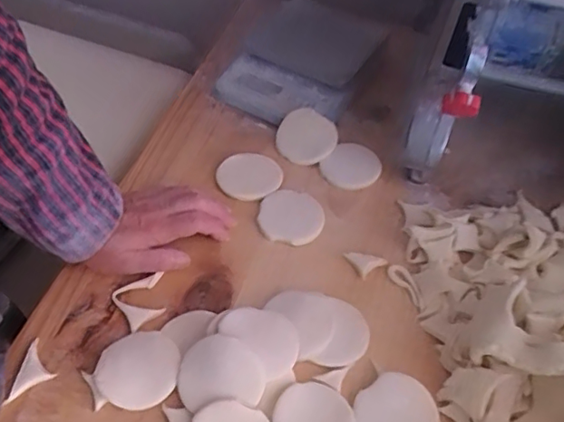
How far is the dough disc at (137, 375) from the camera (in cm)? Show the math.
Edges: (93, 372), (178, 371)
Actual span ≈ 7.2 cm
Span in pixels = √((178 - 93)² + (372 - 371)²) = 85 px
Focal length ≈ 560 px
Distance from the camera = focal length × actual span / span in pixels = 560 × 7.2 / 85 = 47.4 cm
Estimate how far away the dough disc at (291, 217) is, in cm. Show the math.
Edges: (256, 217), (324, 217)
Actual span ≈ 7.3 cm
Span in pixels = 324 - 256 = 68 px
Distance from the camera = focal length × actual span / span in pixels = 560 × 7.3 / 68 = 60.1 cm
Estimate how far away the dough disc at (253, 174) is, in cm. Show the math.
Edges: (215, 177), (283, 177)
Actual span ≈ 7.7 cm
Span in pixels = 283 - 215 = 68 px
Distance from the camera = focal length × actual span / span in pixels = 560 × 7.7 / 68 = 63.4 cm
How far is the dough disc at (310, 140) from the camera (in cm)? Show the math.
Edges: (275, 136), (338, 136)
Actual span ≈ 7.4 cm
Span in pixels = 338 - 275 = 63 px
Distance from the camera = focal length × actual span / span in pixels = 560 × 7.4 / 63 = 65.8 cm
